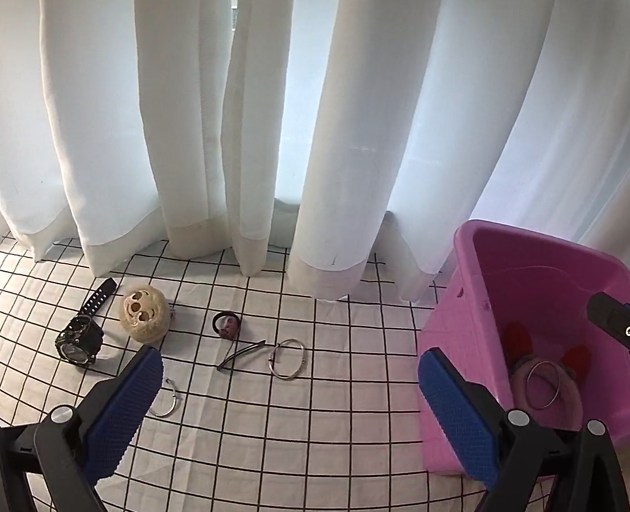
Judge whether the spot at pixel (x=130, y=390) lies more than 3 centimeters away from the camera. Yes or no?
Answer:
Yes.
In terms of distance from the camera, does the spot at pixel (x=182, y=227) exceed the spot at pixel (x=129, y=489)? Yes or no?
Answer:
Yes.
The spot at pixel (x=138, y=61) vs the spot at pixel (x=465, y=398), which is nearer the lens?
Answer:
The spot at pixel (x=465, y=398) is nearer the lens.
how far the spot at pixel (x=539, y=392) from the spot at pixel (x=182, y=227)
Answer:
Somewhere around 58.1 centimeters.
Along the viewing direction, how far away is the spot at pixel (x=178, y=339)?
Answer:
Its depth is about 36.6 centimeters.
If I drew a straight line from the spot at pixel (x=178, y=339) to the spot at pixel (x=465, y=398), how long would it be?
Answer:
Looks like 36.4 centimeters.
Checking: how far is the spot at pixel (x=539, y=392) from my camera right now?
Answer:
36.9 centimeters.
